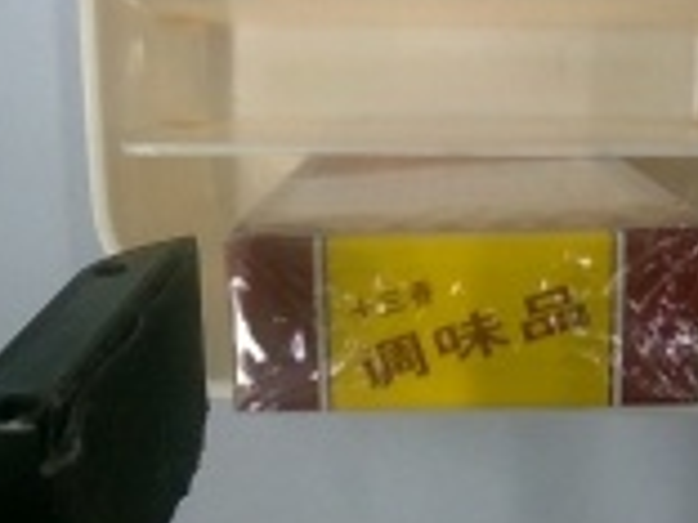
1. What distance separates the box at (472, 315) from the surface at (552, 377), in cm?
1.3 cm
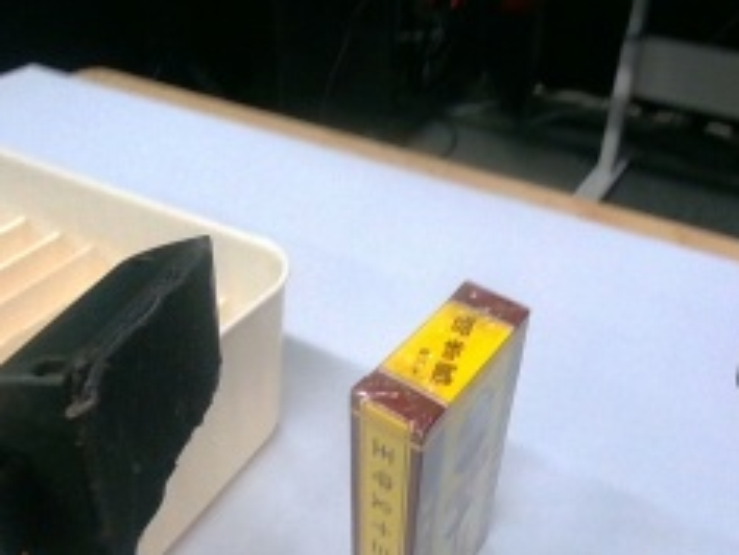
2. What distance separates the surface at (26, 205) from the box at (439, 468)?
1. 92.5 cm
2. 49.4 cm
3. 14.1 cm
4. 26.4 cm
4
